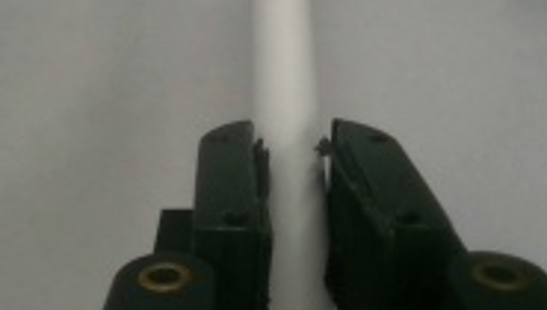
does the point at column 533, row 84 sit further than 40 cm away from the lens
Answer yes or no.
No
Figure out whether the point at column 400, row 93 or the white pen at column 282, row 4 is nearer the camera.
white pen at column 282, row 4
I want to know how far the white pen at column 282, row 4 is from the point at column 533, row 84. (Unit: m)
0.117
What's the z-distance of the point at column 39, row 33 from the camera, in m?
0.164
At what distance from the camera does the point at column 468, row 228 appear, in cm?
16.7
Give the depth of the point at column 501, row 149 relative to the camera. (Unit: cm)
17.9
